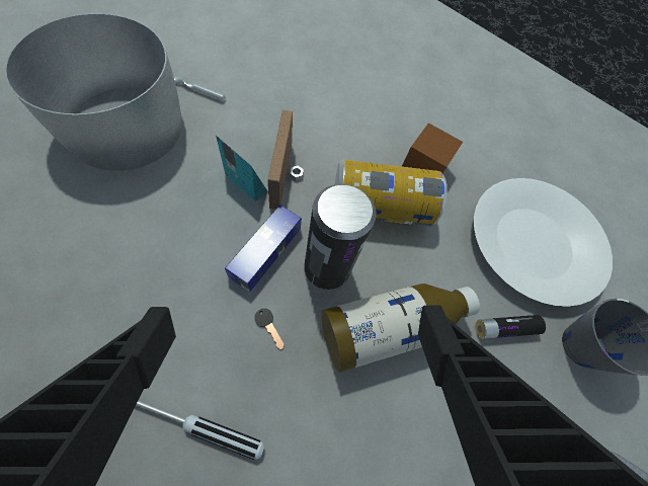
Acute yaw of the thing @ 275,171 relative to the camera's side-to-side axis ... 84°
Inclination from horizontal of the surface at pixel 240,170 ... 90°
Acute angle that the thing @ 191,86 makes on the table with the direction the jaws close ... 23°
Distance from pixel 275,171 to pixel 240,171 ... 2 inches
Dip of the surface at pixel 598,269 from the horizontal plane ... 24°
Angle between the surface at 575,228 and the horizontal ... 25°
